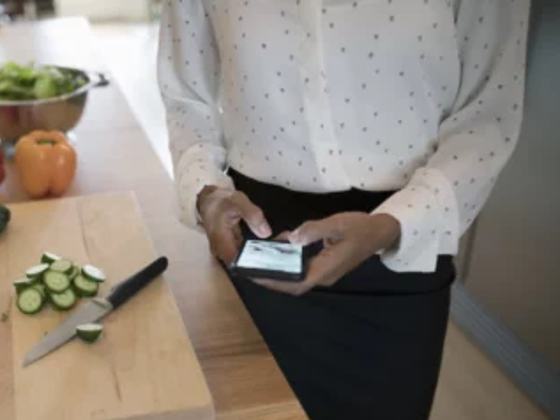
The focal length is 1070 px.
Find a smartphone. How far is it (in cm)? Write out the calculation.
Location: (269, 260)
Opposite edges: (235, 260), (302, 262)
Size in pixels = sqrt((302 - 235)^2 + (262 - 260)^2) = 67 px
Real size: about 8.2 cm
Distance from the camera = focal length * real size / size in pixels = 1070 * 8.2 / 67 = 131.0 cm
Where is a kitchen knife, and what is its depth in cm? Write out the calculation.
Location: (94, 311)
Opposite edges: (22, 362), (166, 260)
Size in pixels = sqrt((166 - 22)^2 + (362 - 260)^2) = 176 px
Real size: about 22.8 cm
Distance from the camera = focal length * real size / size in pixels = 1070 * 22.8 / 176 = 138.6 cm
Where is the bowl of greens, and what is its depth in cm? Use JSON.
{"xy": [27, 97], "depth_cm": 195.6}
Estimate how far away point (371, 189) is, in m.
1.47
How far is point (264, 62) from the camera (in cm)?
144.7
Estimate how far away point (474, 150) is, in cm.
138.0
